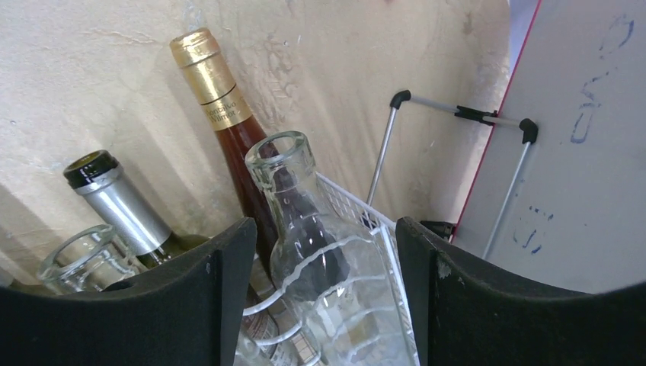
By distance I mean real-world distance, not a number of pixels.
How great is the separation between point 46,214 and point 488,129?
0.474 meters

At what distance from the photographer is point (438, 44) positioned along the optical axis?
350 mm

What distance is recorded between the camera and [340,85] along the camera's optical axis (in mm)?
310

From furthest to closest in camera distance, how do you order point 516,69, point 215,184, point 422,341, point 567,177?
point 516,69, point 215,184, point 567,177, point 422,341

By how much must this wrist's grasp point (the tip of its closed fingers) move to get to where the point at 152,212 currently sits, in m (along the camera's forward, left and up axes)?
(0.072, 0.117, -0.001)

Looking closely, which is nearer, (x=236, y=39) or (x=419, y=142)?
(x=236, y=39)

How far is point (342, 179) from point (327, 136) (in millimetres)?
52

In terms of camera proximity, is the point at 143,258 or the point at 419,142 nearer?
the point at 143,258

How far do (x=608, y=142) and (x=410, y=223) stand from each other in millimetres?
142

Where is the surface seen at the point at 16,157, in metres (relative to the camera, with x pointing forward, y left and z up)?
(0.214, 0.205, 0.020)

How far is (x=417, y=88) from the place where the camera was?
0.357m

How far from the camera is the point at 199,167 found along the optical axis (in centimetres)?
27.4

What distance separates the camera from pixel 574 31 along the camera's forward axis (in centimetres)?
25.8

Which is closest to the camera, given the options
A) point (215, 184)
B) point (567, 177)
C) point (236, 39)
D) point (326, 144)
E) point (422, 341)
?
point (422, 341)

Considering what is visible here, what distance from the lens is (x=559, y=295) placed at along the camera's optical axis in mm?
62

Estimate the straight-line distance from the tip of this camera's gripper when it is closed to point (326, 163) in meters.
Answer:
0.188

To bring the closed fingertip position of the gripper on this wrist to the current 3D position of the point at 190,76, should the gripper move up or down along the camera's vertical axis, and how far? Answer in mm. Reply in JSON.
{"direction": "up", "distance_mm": 87}

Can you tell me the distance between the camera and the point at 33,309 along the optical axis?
42mm

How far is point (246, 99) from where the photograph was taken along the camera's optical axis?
0.895 ft

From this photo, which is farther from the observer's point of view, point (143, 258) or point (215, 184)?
point (215, 184)

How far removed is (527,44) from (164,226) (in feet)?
1.324

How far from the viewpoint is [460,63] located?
376 millimetres

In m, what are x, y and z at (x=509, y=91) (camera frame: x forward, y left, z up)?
(0.378, -0.207, 0.112)

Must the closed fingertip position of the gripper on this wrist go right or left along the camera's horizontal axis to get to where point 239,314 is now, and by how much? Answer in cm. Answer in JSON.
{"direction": "left", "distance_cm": 3.2}

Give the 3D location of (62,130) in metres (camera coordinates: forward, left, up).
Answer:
(0.220, 0.180, 0.039)

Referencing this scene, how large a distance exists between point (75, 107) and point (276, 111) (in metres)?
0.143
